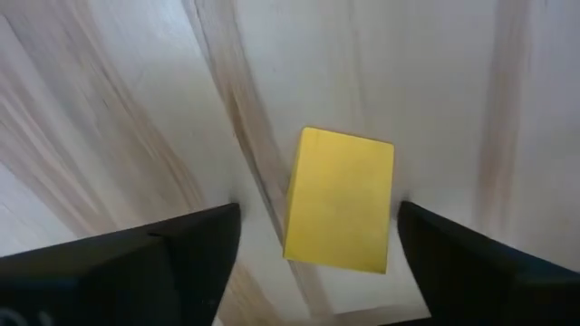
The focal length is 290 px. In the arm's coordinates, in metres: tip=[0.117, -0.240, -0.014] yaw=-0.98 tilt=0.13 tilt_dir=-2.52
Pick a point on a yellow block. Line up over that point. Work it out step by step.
Yellow block: pixel (339, 194)
Where the gripper would land: (320, 217)
Error right in the picture ≈ 0.004 m
Error up in the picture ≈ 0.018 m
Picture right, in the arm's axes = (cos(yaw), sin(yaw)) = (cos(-0.98), sin(-0.98)) = (0.557, -0.830)
Picture up, in the arm's axes = (-sin(yaw), cos(yaw)) = (0.830, 0.557)
Move = error right · picture right + error up · picture up = 0.004 · (0.557, -0.830) + 0.018 · (0.830, 0.557) = (0.017, 0.007) m
New position = tip + move = (0.117, -0.240) + (0.017, 0.007) = (0.134, -0.233) m
Distance to move = √(0.017² + 0.007²) = 0.018 m
Lined up before the move (within 0.02 m)? 0.018 < 0.02, so yes
